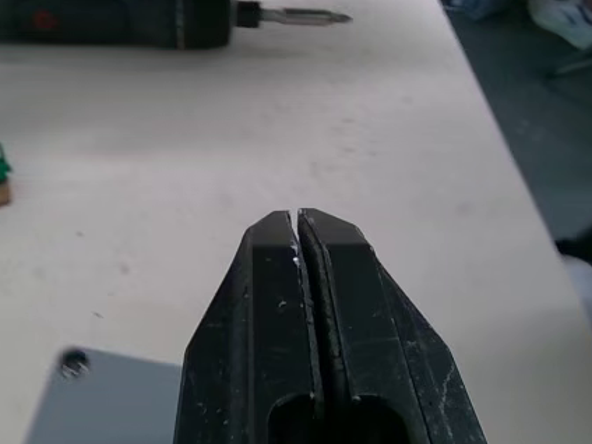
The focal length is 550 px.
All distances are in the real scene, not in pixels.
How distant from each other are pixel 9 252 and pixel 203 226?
78 millimetres

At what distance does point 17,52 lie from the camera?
0.28 meters

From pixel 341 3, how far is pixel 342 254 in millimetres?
308

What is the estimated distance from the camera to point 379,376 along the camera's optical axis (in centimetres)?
6.3

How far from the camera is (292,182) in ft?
0.83

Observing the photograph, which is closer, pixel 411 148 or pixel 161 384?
pixel 161 384

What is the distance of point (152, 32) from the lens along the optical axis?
27.6cm

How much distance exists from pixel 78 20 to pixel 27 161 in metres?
0.08

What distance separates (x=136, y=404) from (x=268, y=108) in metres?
0.18

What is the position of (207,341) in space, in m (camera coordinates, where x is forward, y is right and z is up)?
(0.067, -0.011, -0.014)

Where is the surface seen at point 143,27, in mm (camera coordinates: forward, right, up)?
(273, -79, 101)

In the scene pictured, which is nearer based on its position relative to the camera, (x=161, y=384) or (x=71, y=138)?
(x=161, y=384)

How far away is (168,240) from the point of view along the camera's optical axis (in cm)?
22.5

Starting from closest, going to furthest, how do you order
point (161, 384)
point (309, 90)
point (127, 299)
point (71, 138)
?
point (161, 384)
point (127, 299)
point (71, 138)
point (309, 90)

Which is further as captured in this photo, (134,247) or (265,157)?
(265,157)

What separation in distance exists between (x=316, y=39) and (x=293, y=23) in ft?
0.06

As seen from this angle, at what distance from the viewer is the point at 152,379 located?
135 millimetres

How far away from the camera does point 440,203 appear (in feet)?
0.86

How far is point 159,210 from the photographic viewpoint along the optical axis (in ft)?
0.76

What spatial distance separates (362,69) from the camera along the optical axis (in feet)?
1.02

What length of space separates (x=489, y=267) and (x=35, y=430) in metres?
0.19

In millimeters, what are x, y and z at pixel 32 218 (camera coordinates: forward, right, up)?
(220, -110, 1)

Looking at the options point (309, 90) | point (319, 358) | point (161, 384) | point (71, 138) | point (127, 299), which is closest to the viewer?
point (319, 358)
